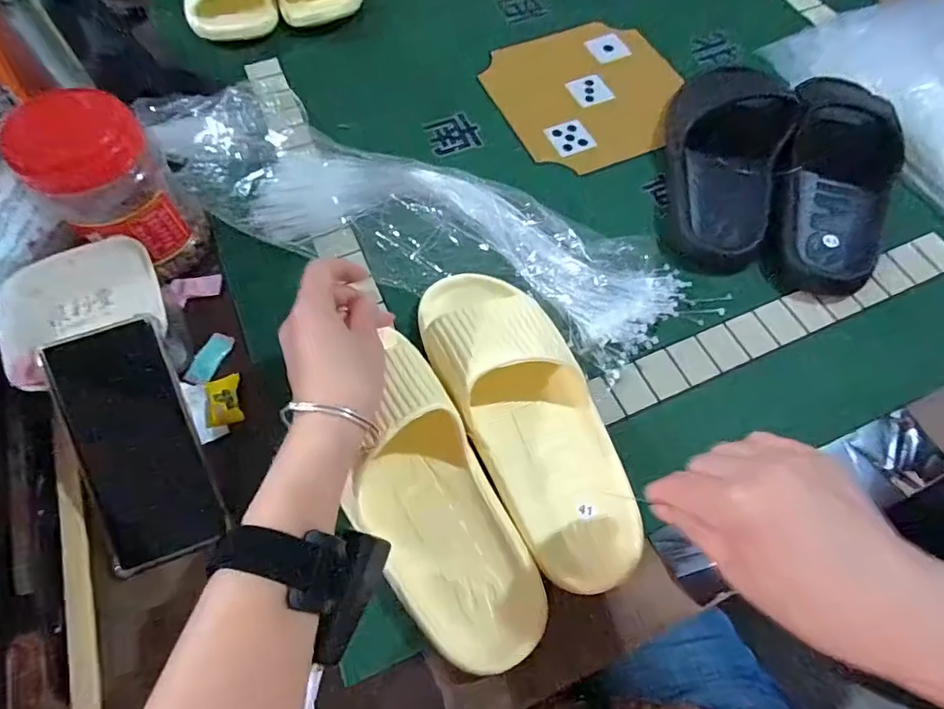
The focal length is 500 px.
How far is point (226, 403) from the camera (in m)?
0.400
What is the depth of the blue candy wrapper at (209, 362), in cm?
42.6
